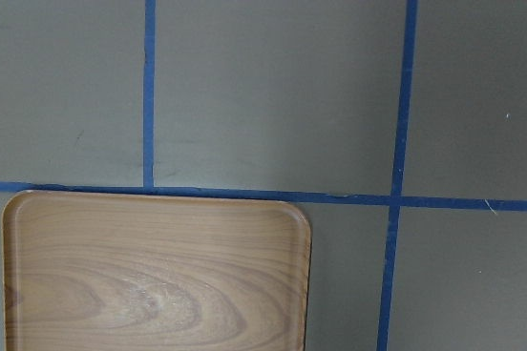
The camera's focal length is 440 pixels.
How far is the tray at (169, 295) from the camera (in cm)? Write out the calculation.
True size ~ 31.4 cm
Opposite edges: (5, 296), (304, 310)
Size in pixels = sqrt((304 - 5)**2 + (310 - 296)**2) = 299 px
Depth = focal length * true size / size in pixels = 440 * 31.4 / 299 = 46.2 cm
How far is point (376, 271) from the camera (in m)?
0.444
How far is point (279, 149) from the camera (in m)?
0.435
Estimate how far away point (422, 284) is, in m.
0.443
